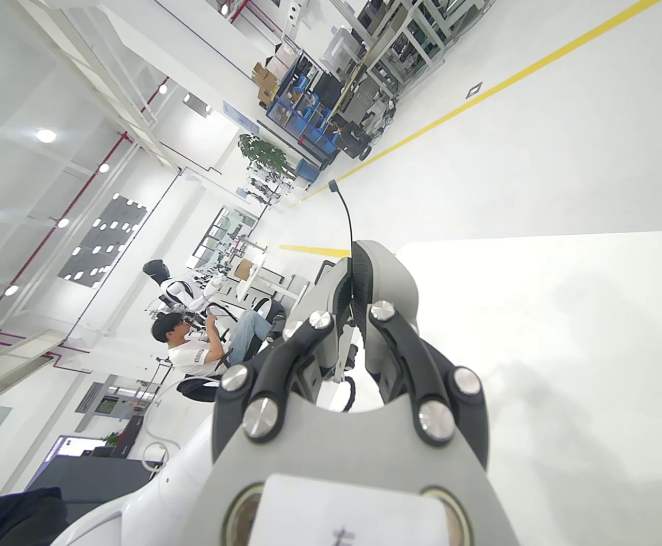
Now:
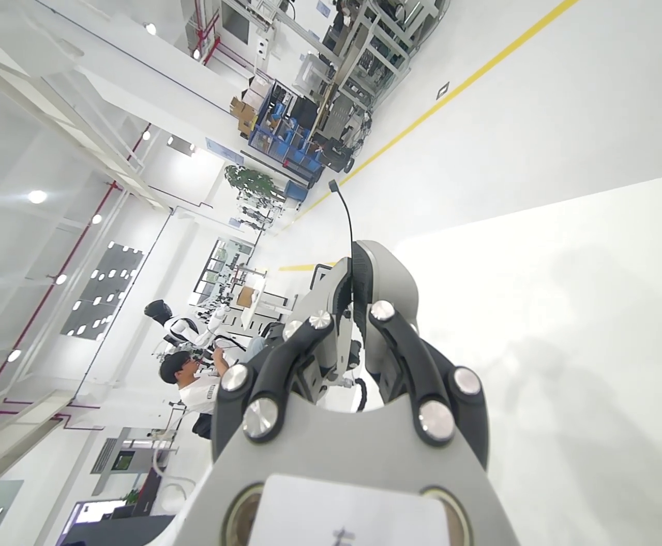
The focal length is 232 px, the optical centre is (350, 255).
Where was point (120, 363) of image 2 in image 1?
[113, 314]
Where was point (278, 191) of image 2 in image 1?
[289, 168]
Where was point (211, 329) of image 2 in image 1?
[206, 295]
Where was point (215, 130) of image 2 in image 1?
[234, 94]
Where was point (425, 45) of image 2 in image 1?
[464, 38]
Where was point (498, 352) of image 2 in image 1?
[487, 371]
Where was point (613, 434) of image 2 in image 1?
[583, 468]
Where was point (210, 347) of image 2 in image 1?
[203, 313]
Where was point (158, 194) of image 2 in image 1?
[168, 151]
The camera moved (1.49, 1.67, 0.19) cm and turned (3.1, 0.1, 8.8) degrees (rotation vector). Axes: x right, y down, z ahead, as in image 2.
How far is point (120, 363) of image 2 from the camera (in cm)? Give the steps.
In image 1: (113, 314)
Lens distortion: small
Without the rotation = (113, 314) rotated by (-3.1, -0.1, -8.8) degrees = (121, 364)
Shift in x = 121 - 120 = 1 px, too small to triangulate
Depth ≈ 498.8 cm
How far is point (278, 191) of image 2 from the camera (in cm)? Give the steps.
In image 1: (289, 168)
Lens distortion: small
Without the rotation = (289, 168) rotated by (-3.1, -0.1, -8.8) degrees = (278, 192)
Shift in y = 192 - 191 = 1 px, too small to triangulate
Depth ≈ 567.6 cm
